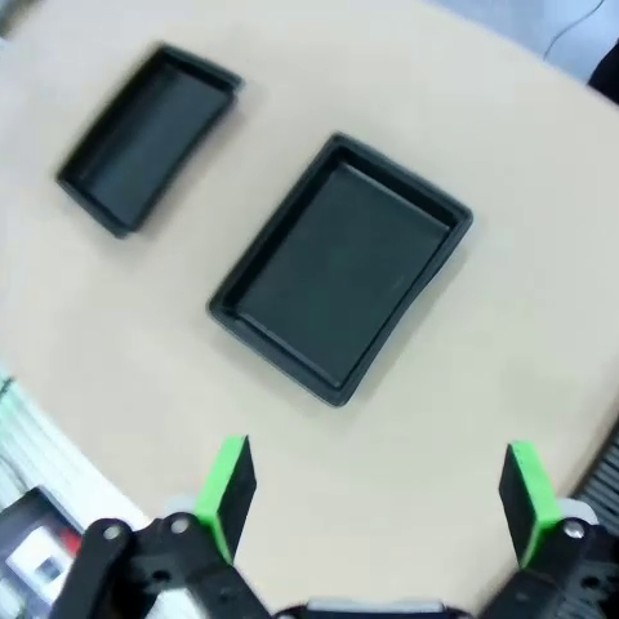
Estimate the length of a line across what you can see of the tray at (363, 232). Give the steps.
Physical size ~ 18.8 cm
Edges: (271, 361), (405, 170)
Size in the image = sqrt((405 - 271)**2 + (361 - 170)**2) = 233 px
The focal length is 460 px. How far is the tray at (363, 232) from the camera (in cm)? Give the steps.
Depth = focal length * physical size / size in the image = 460 * 18.8 / 233 = 37.1 cm
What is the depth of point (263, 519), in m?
0.371
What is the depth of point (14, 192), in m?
0.424
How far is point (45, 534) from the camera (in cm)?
47.5
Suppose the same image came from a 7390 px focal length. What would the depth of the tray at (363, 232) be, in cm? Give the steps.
Depth = focal length * physical size / size in the image = 7390 * 18.8 / 233 = 596.3 cm
